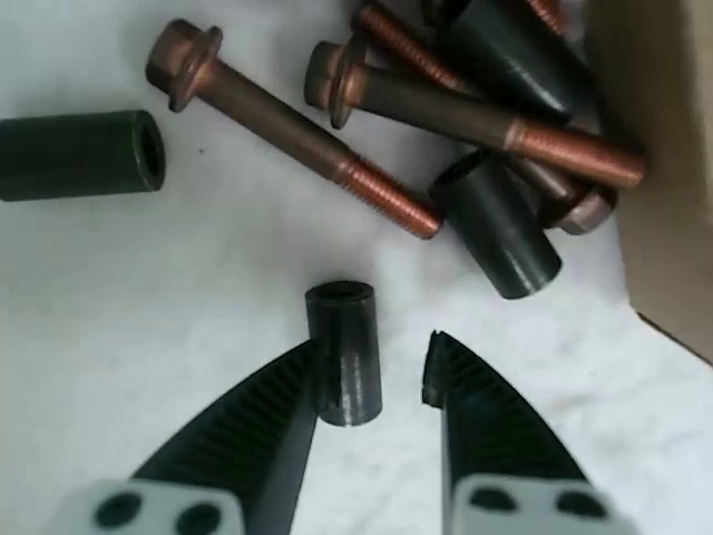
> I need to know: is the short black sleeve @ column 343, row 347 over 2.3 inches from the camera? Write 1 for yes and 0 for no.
1
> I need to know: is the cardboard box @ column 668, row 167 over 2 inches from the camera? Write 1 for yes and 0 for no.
1
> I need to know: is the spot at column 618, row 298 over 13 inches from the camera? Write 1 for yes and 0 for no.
0
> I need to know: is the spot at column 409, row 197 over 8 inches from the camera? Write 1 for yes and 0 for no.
0
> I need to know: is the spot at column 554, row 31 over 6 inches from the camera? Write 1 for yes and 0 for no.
0
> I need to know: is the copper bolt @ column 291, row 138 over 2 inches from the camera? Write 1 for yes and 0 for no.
1
